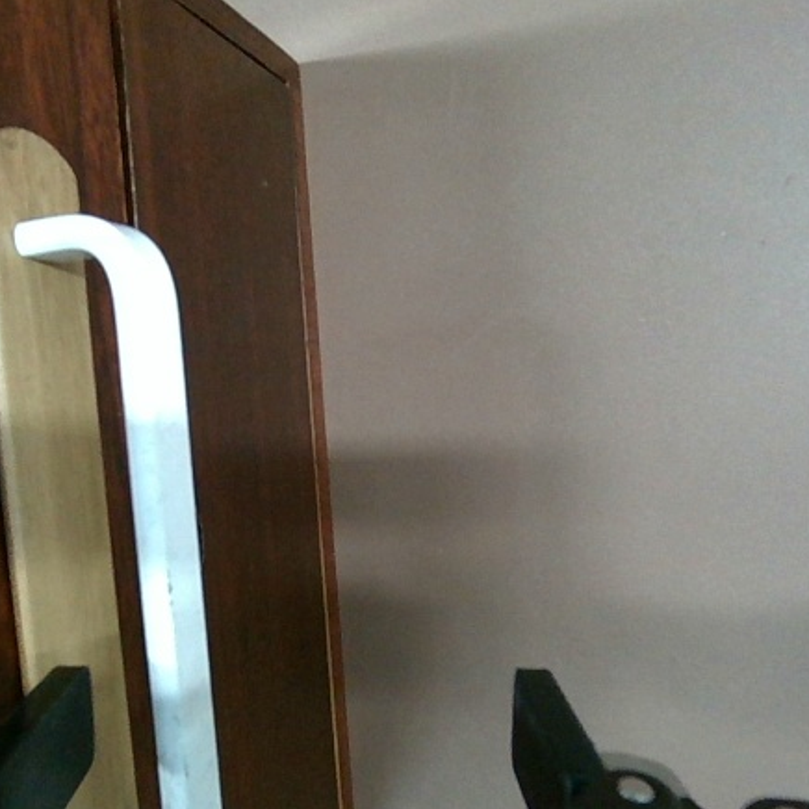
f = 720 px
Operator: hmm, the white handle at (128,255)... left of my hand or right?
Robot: Left.
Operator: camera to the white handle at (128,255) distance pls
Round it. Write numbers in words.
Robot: Fifteen centimetres.
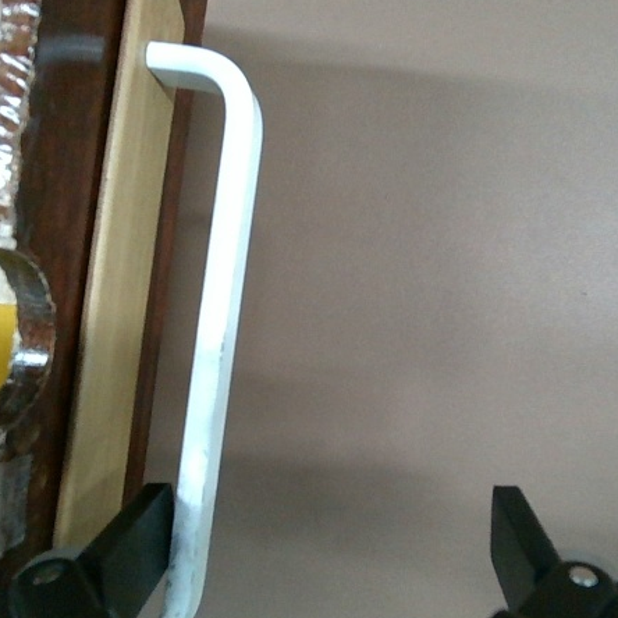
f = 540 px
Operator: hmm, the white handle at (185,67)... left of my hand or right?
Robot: Left.
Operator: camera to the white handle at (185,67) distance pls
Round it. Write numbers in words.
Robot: Fifteen centimetres.
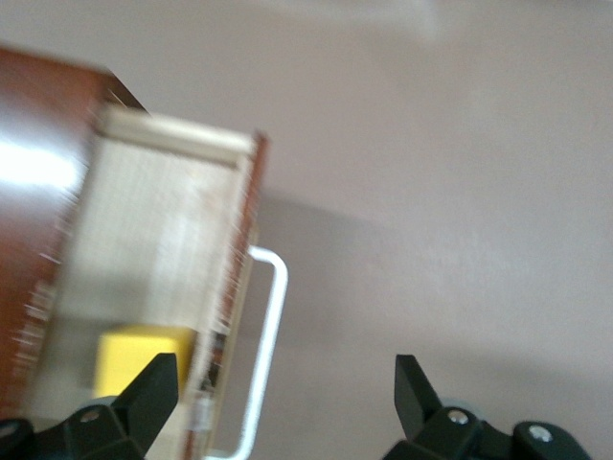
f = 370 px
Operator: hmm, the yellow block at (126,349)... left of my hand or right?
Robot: Left.
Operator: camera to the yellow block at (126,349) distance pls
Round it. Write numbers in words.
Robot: Twenty-four centimetres.
